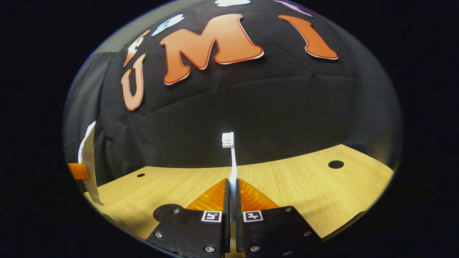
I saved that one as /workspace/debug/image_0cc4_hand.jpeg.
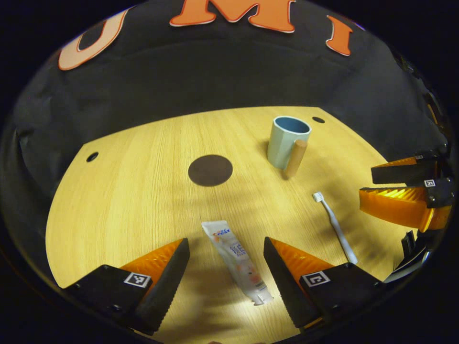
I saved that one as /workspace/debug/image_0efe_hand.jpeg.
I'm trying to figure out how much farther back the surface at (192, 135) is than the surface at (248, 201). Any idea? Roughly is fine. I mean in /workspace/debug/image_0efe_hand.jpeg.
around 14cm
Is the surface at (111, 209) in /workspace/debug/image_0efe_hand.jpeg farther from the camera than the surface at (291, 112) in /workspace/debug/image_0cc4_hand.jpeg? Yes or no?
no
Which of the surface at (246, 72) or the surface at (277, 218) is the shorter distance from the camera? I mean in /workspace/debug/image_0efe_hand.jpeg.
the surface at (277, 218)
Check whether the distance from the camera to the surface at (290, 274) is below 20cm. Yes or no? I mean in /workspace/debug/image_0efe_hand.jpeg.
yes
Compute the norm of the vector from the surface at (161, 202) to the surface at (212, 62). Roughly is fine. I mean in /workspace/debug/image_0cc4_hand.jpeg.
around 50cm
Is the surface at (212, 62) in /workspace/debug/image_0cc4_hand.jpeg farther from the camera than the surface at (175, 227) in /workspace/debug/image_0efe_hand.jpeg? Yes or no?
yes
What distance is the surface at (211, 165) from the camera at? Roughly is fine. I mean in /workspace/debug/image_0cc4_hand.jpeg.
around 44cm
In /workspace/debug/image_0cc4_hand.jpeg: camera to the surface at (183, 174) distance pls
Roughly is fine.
around 42cm
